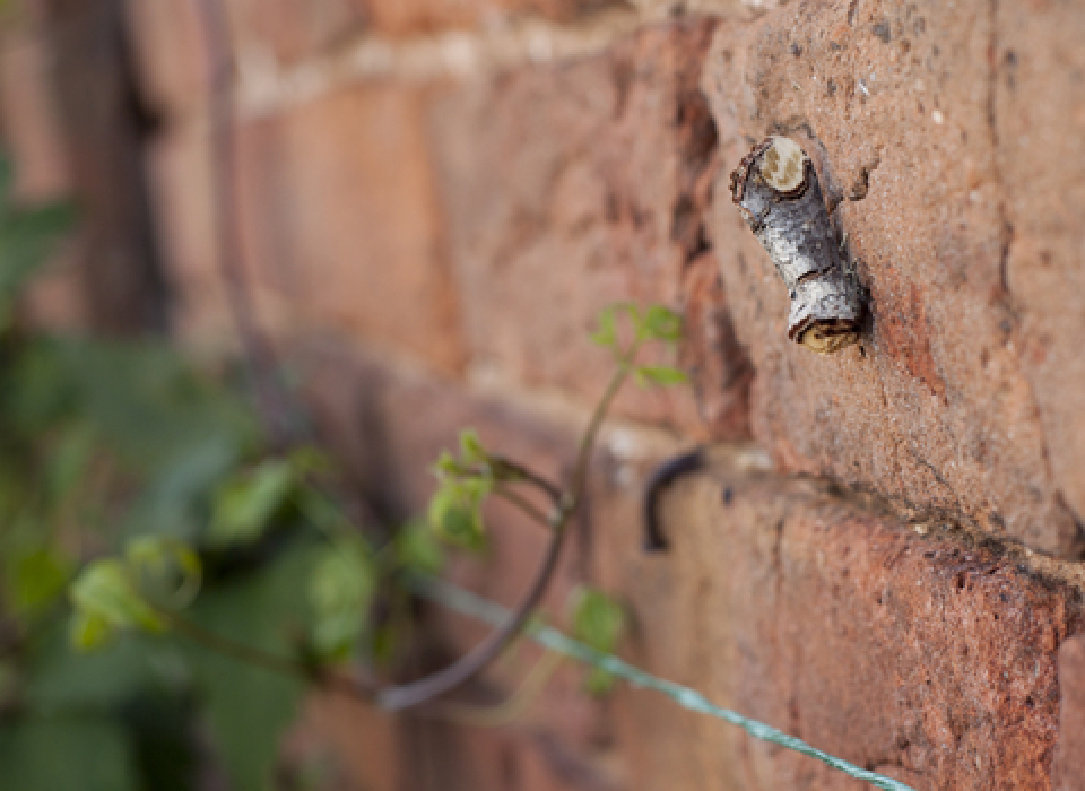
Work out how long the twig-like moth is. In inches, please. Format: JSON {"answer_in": 1.2}
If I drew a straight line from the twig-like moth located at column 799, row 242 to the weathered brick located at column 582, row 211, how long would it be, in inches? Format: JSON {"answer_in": 3.6}
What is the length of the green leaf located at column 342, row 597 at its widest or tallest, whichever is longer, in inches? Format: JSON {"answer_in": 1.1}
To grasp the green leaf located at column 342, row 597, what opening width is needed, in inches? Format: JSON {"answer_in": 0.6}
